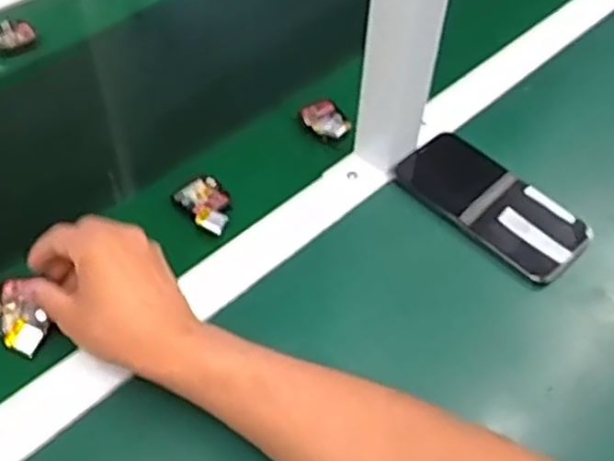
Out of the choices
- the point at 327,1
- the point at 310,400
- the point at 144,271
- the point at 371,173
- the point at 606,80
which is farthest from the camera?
the point at 327,1

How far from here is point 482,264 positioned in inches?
21.69

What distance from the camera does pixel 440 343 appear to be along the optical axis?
55.3 cm

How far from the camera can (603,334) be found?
52.1 centimetres

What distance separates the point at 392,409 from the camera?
1.325ft

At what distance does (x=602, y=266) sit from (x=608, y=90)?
0.25 meters

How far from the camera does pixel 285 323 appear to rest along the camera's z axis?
0.57 metres

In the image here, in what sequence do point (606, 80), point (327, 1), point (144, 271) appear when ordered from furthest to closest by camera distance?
point (327, 1) > point (606, 80) > point (144, 271)

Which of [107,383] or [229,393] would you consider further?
[107,383]

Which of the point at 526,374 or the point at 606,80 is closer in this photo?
the point at 526,374

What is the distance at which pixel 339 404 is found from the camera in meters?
0.41

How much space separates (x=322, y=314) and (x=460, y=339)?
110mm

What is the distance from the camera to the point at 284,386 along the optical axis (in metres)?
0.41

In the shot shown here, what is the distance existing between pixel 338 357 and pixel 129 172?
0.55 m

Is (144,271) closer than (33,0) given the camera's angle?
Yes

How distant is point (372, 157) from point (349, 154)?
25 mm

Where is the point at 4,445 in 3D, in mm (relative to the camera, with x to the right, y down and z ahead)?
(-188, 134, 451)

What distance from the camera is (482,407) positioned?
0.54 meters

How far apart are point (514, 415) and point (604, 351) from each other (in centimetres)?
8.0

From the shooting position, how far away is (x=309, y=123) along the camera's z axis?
64.2 cm

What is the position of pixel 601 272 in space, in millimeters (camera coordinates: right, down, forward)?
(226, 32, 549)

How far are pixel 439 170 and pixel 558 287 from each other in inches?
5.55

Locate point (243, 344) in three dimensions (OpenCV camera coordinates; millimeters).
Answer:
(-39, 69, 439)
